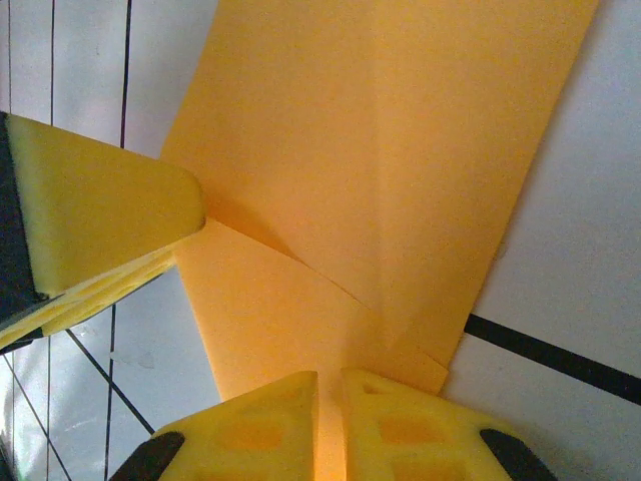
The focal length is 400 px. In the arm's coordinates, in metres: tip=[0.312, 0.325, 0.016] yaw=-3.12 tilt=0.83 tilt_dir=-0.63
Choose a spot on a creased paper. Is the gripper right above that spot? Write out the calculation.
Creased paper: at (401, 150)
Spot straight below the gripper: (341, 385)
Gap right in the image ~ 0.018 m
Gap up in the image ~ 0.054 m
Image right, in the arm's axes = (cos(yaw), sin(yaw)) = (cos(-3.12), sin(-3.12)) = (-1.000, -0.022)
Image up, in the arm's axes = (-sin(yaw), cos(yaw)) = (0.022, -1.000)
Move = gap right * image right + gap up * image up = 0.018 * (-1.000, -0.022) + 0.054 * (0.022, -1.000) = (-0.017, -0.054) m
Goal = tip + move = (0.312, 0.325) + (-0.017, -0.054) = (0.295, 0.271) m
Length of the move = sqrt((-0.017)**2 + (-0.054)**2) = 0.057 m
Lined up (within 0.02 m)? 0.057 >= 0.02, so no
